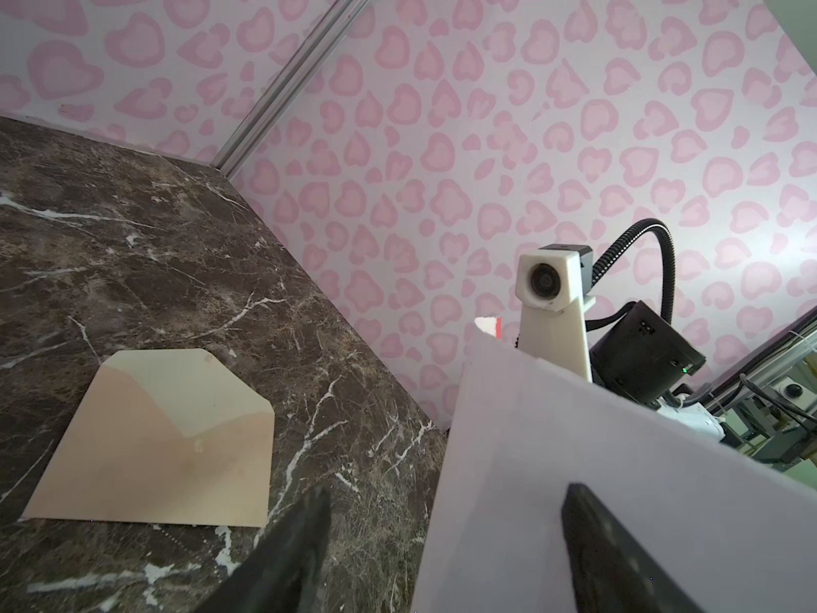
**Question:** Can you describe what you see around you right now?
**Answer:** I see a dark, marble-patterned surface with a tan envelope lying on it and a blurry, pale, flat sheet close to my camera. Behind it is a wall covered in pink hearts on a white background. There is also some robotic equipment with a camera and black cabling off to the right.

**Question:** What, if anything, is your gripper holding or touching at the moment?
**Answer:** A pale, flat, paper-like sheet appears to be at my gripper.

**Question:** Along the gripper's pointing direction, would the envelope near (153, 451) lie beyond a 12 in advance? Write 1 for yes and 0 for no.
**Answer:** 0

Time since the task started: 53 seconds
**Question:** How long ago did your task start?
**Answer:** 53 seconds ago

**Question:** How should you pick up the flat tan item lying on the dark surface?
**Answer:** Lift it gently by an edge, without creasing or tearing it.

